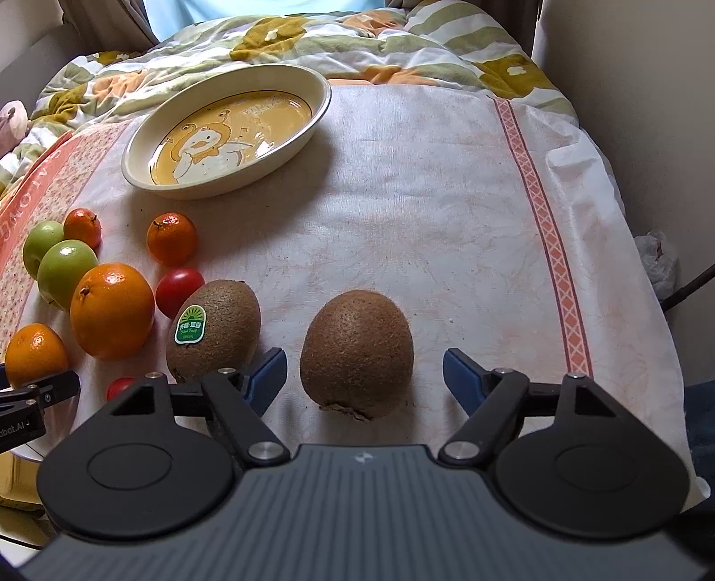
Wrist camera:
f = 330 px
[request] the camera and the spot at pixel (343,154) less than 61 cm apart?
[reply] Yes
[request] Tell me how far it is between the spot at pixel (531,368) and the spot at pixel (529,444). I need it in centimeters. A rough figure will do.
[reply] 13 cm
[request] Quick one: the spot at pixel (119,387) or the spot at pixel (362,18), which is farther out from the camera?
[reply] The spot at pixel (362,18)
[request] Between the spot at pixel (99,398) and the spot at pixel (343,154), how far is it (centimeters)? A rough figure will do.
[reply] 26 cm
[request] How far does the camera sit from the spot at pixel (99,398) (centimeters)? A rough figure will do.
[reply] 16 cm
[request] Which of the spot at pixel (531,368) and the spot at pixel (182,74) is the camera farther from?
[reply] The spot at pixel (182,74)
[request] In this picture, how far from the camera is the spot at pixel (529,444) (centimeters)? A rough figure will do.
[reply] 5 cm
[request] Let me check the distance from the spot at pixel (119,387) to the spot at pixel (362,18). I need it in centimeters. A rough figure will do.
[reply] 117 cm
